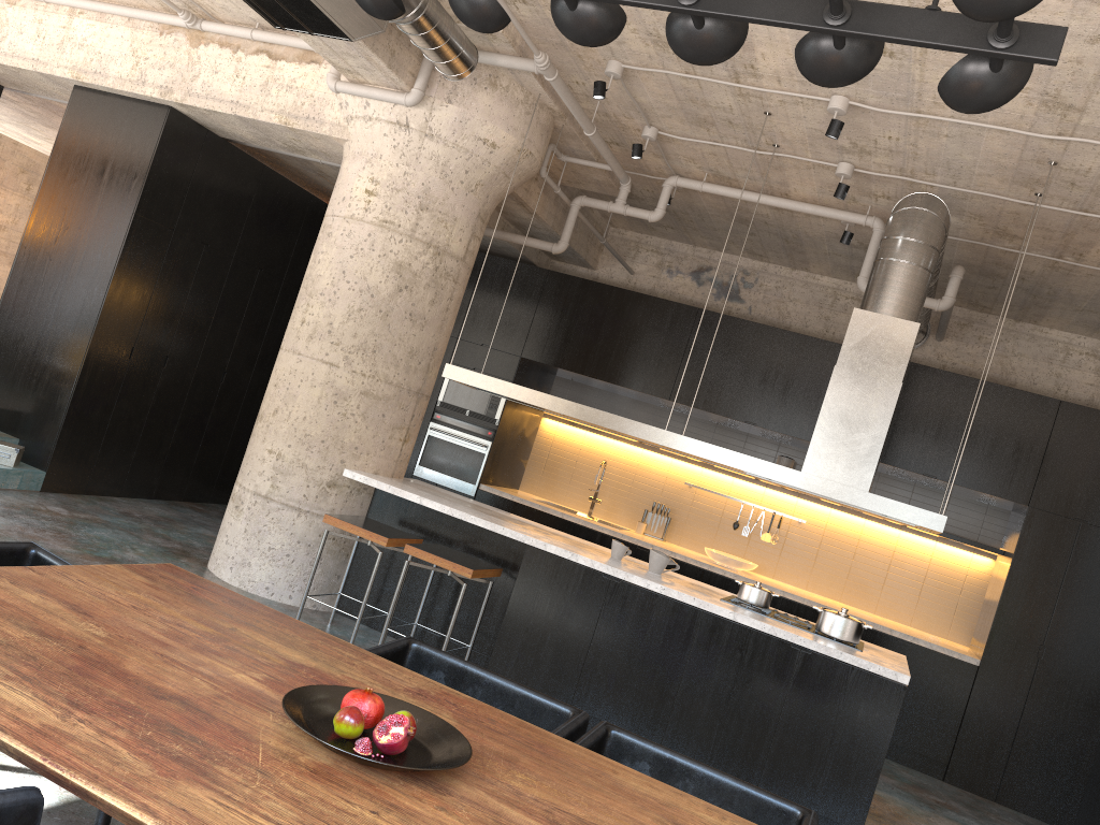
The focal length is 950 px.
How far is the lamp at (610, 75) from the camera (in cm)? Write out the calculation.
Opposite edges: (619, 61), (594, 99)
True size ≈ 27.1 cm
Size in the image = √((619 - 594)² + (99 - 61)²) = 45 px
Distance = focal length × true size / size in the image = 950 × 27.1 / 45 = 572.1 cm
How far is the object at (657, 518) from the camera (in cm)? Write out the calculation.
Opposite edges: (660, 503), (650, 536)
True size ≈ 33.4 cm
Size in the image = √((660 - 650)² + (536 - 503)²) = 34 px
Distance = focal length × true size / size in the image = 950 × 33.4 / 34 = 933.2 cm
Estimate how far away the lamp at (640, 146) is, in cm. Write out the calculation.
Opposite edges: (653, 126), (632, 159)
True size ≈ 27.0 cm
Size in the image = √((653 - 632)² + (159 - 126)²) = 39 px
Distance = focal length × true size / size in the image = 950 × 27.0 / 39 = 657.7 cm
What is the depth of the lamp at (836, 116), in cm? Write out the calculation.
Opposite edges: (840, 94), (830, 138)
True size ≈ 24.3 cm
Size in the image = √((840 - 830)² + (138 - 94)²) = 45 px
Distance = focal length × true size / size in the image = 950 × 24.3 / 45 = 513.0 cm
